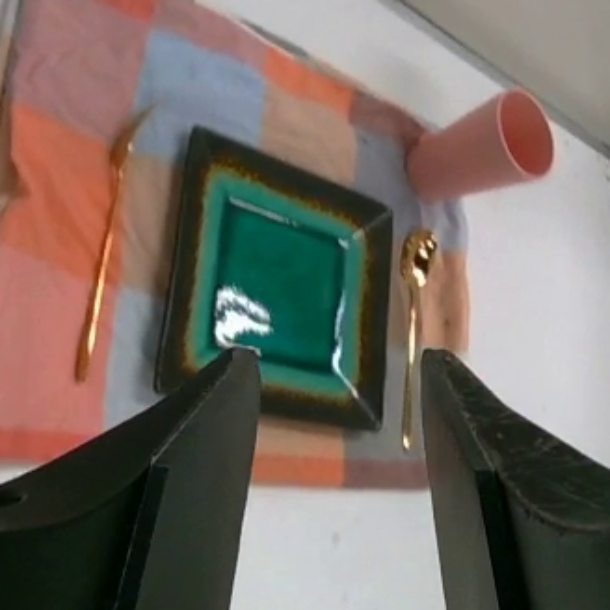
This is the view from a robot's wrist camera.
Query: After spinning the image a full circle, would the thin gold utensil at (121, 149) lie left or right of centre?
Result: Left
Query: Splitting the image down the middle, would the right piece hold less or more of the thin gold utensil at (121, 149) than the left piece?
Result: Less
